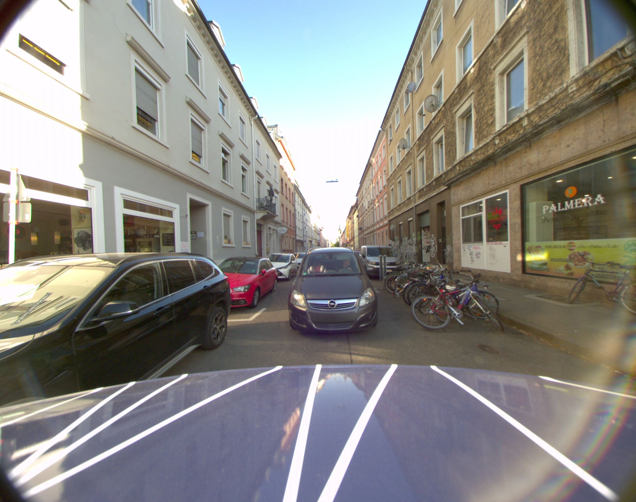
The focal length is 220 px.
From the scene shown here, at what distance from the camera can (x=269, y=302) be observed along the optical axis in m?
7.78

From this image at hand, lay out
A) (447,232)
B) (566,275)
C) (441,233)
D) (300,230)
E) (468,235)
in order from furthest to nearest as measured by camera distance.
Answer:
(300,230) → (441,233) → (447,232) → (468,235) → (566,275)

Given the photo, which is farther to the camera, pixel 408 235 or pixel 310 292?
pixel 408 235

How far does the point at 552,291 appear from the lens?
19.6 feet

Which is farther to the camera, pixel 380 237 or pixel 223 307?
pixel 380 237

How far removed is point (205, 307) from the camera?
3.39 meters

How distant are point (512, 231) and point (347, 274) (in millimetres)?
5878

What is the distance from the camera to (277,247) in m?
24.0

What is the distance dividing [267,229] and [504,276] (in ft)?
54.9

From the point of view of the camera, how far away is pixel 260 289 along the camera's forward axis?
679 centimetres

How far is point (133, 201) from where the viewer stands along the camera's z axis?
22.0ft

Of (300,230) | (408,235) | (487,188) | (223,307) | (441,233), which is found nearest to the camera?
(223,307)

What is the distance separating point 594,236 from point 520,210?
4.05m

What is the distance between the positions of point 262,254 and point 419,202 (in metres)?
12.9

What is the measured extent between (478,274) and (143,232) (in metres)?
13.8

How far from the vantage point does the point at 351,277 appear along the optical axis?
566cm

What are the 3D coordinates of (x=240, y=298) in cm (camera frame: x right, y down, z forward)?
(-206, 117, 581)

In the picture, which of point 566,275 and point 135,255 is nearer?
point 566,275

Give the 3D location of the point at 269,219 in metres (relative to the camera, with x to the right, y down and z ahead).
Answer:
(-4.33, -2.99, 19.40)

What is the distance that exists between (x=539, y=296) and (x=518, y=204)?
2.85 metres

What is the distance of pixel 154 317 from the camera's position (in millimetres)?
2548

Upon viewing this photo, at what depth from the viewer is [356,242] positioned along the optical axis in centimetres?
6124

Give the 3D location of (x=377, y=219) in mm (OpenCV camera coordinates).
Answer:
(8037, -4702, 31108)
